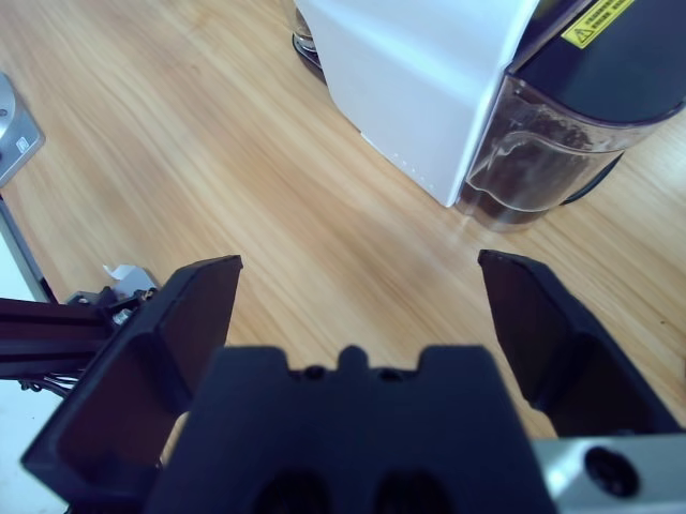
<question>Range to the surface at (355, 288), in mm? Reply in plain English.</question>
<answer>Along the camera's viewing axis, the surface at (355, 288) is 312 mm out.</answer>
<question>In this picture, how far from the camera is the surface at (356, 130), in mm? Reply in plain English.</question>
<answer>In camera coordinates, the surface at (356, 130) has a depth of 344 mm.</answer>
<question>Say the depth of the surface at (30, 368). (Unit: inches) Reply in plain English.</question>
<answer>The distance between the lens and the surface at (30, 368) is 9 in.</answer>
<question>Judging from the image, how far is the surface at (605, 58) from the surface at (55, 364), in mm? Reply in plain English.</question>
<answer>The straight-line distance between the surface at (605, 58) and the surface at (55, 364) is 412 mm.</answer>
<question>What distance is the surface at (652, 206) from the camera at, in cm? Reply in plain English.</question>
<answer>The range from the camera to the surface at (652, 206) is 28 cm.</answer>
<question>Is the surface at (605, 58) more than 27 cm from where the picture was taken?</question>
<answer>No</answer>
